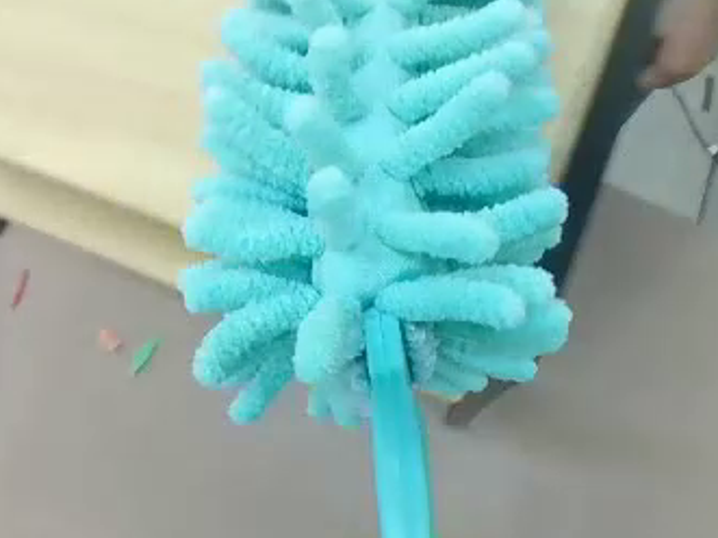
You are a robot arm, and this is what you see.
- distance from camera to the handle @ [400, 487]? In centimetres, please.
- ~12.4cm
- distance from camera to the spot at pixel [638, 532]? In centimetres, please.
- ~48.8cm
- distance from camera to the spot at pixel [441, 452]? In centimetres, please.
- ~52.7cm
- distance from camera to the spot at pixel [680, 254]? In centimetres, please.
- ~52.4cm
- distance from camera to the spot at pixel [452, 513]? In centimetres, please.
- ~51.6cm
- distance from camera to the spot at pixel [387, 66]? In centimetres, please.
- ~15.1cm
